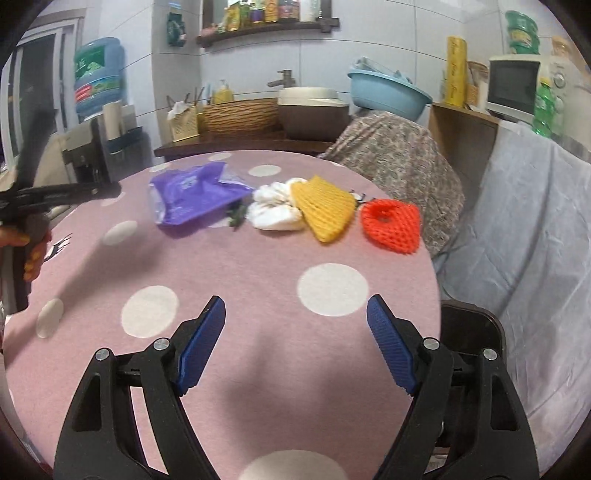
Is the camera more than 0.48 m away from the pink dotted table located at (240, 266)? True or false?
false

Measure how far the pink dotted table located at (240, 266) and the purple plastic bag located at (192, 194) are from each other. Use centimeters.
16.4 cm

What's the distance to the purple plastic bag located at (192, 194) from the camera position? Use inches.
12.8 in

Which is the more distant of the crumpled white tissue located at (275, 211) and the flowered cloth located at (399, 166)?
the flowered cloth

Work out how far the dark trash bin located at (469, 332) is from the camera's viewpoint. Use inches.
14.1 in

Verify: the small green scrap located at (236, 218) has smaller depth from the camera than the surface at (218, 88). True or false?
true

